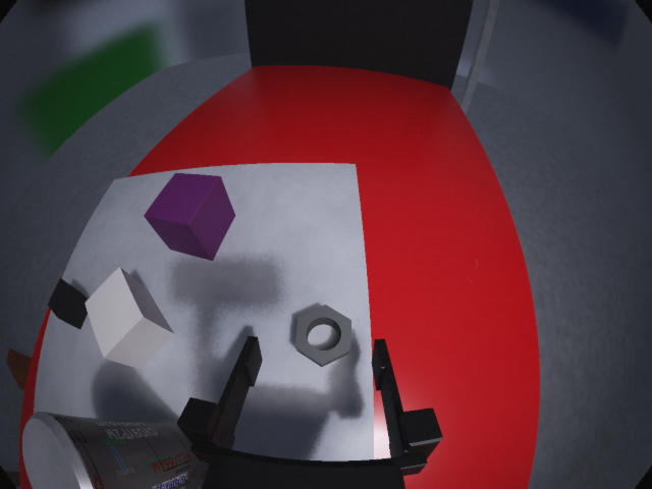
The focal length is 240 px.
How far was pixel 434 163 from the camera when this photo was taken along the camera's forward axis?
31.4 cm

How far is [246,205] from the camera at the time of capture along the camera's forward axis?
0.256 metres

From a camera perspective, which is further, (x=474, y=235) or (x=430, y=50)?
(x=430, y=50)

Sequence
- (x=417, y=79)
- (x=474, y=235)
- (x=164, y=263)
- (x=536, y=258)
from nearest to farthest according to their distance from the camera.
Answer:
(x=164, y=263) → (x=474, y=235) → (x=417, y=79) → (x=536, y=258)

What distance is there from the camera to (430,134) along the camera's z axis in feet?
1.186

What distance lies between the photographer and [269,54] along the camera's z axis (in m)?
0.564

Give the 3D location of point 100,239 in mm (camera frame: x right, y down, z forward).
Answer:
(-299, -6, 227)

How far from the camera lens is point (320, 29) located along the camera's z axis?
48.3cm

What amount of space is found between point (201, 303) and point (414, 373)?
0.188 m

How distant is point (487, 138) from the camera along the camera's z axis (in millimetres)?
1696

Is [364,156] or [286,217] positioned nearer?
[286,217]

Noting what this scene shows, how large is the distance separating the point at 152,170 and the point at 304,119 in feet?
0.858

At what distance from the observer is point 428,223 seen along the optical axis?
25.0 cm

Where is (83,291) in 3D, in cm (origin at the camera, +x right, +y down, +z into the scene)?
(-29.0, 5.6, 18.5)

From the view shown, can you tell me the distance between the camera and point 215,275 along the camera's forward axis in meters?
0.208

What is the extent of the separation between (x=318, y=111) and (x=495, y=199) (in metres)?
0.323

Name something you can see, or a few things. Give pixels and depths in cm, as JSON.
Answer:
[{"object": "block", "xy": [126, 321], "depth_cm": 13.1}, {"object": "nut", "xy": [323, 319], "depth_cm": 17.4}, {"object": "cube", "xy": [192, 214], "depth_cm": 17.4}]

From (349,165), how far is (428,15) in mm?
542
